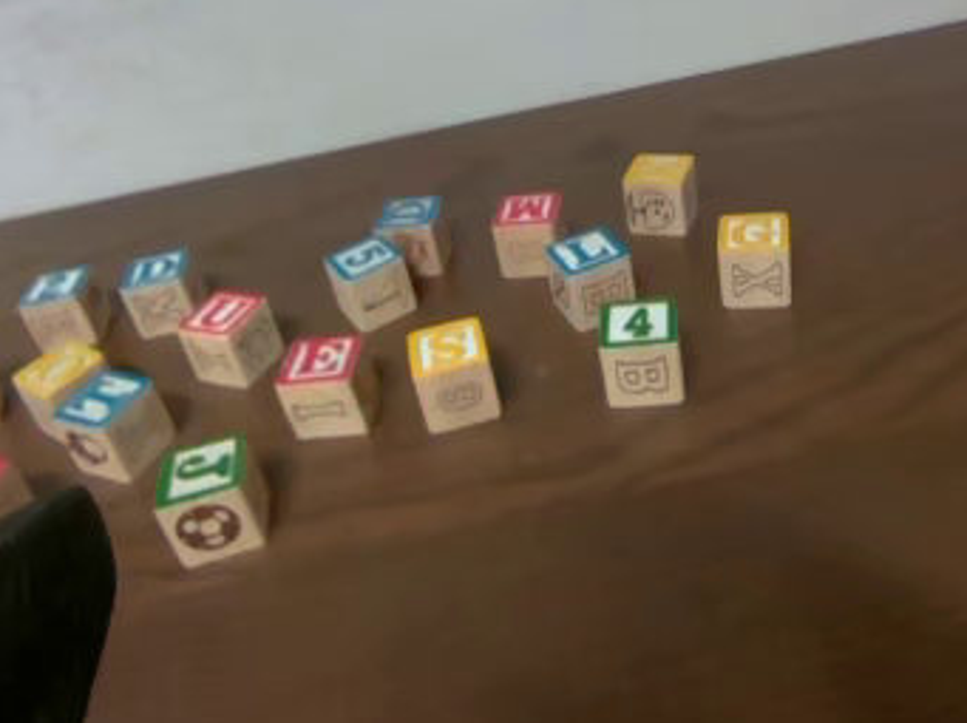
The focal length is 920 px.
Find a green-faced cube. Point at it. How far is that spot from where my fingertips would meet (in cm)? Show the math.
Where the fingertips would meet: at (552, 563), depth ≈ 9.5 cm
Green-faced cube: at (642, 361), depth ≈ 35.0 cm
Ahead = object depth - fingertip depth = 35.0 - 9.5 = 25.5 cm
Right of the fingertips ≈ 3.4 cm
Down from the fingertips ≈ 1.7 cm
Total distance = √(ahead² + right² + down²) = √(25.5² + 3.4² + 1.7²) = 25.8 cm
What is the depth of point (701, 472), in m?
0.33
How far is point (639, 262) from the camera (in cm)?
44.7
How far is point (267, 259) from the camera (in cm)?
50.8
